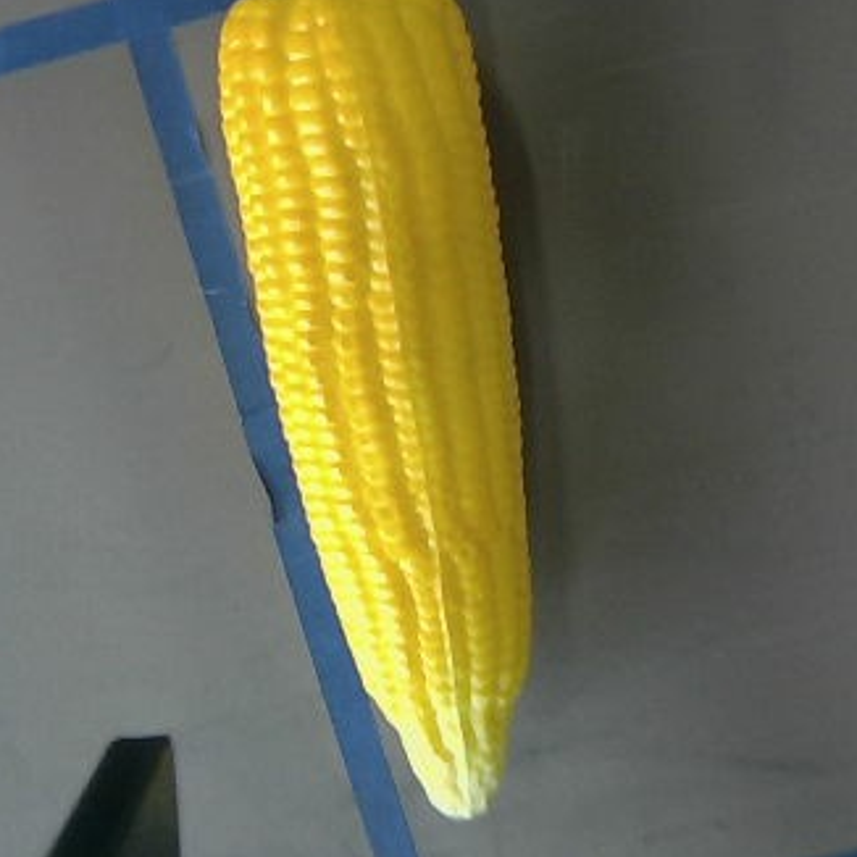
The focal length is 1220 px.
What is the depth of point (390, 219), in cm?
22.6
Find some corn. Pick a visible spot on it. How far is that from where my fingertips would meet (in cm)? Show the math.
Where the fingertips would meet: pixel (537, 761), depth ≈ 16.0 cm
Corn: pixel (350, 111), depth ≈ 22.0 cm
Ahead = object depth − fingertip depth = 22.0 − 16.0 = 6.0 cm
Right of the fingertips ≈ -2.9 cm
Down from the fingertips ≈ -9.6 cm
Straight-line distance = √(ahead² + right² + down²) = √(6.0² + (-2.9)² + (-9.6)²) = 11.7 cm
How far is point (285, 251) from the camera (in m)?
0.231
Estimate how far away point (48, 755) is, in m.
0.294
